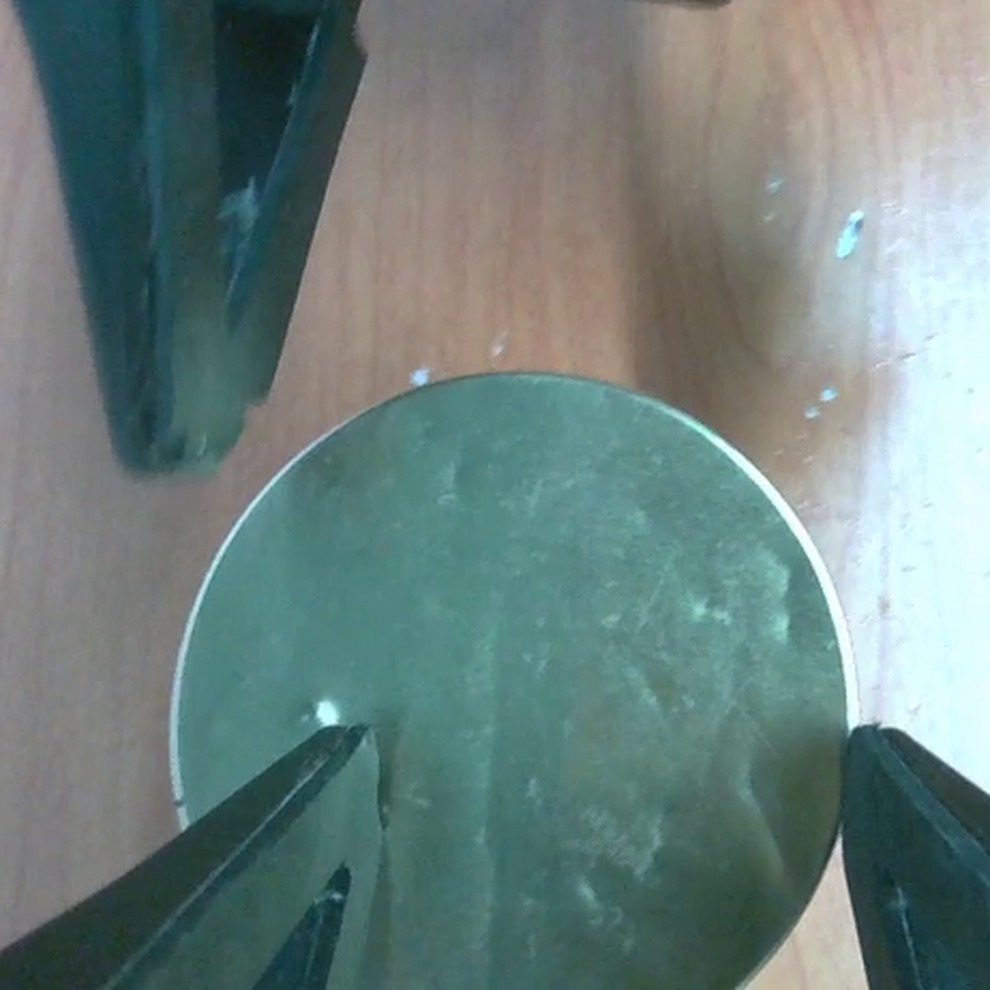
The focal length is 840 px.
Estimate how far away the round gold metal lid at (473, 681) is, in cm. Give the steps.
Real size ~ 8.0 cm
Opposite edges: (176, 681), (853, 681)
Size in pixels = 853 - 176 = 677 px
Distance from the camera = focal length * real size / size in pixels = 840 * 8.0 / 677 = 9.9 cm
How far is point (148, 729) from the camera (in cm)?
16.3
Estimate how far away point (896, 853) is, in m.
0.08
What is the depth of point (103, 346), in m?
0.07
